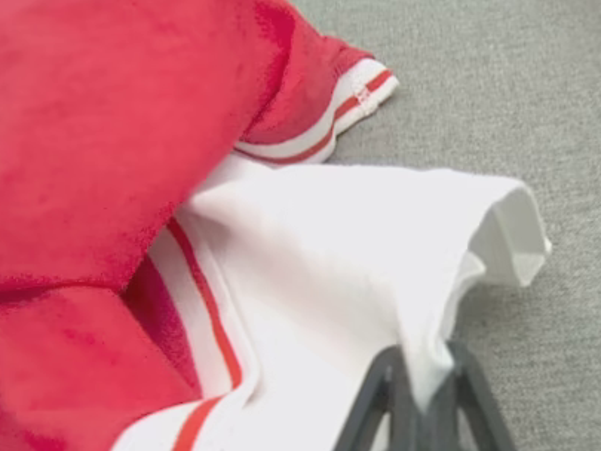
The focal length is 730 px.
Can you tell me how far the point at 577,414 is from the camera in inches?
5.98

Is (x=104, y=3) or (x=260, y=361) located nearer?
(x=260, y=361)

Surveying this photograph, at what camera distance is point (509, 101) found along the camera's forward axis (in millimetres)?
239

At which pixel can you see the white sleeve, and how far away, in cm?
(337, 278), 13.8 cm

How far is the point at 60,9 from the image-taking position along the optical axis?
20.4 centimetres

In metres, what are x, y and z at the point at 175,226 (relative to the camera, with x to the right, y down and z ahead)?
(-0.030, 0.001, 0.184)

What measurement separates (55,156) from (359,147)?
0.096 metres

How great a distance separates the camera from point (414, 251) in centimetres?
12.7

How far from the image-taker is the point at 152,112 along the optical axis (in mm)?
184

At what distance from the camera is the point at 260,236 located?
15.9 cm

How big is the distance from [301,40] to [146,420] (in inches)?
4.71

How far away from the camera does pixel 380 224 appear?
137mm

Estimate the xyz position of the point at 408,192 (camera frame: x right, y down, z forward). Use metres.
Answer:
(0.021, -0.007, 0.145)

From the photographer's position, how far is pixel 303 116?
0.213m

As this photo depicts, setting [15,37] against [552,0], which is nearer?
[15,37]

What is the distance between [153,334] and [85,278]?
0.020m

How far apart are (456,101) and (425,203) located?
117 mm

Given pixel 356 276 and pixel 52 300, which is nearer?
pixel 356 276
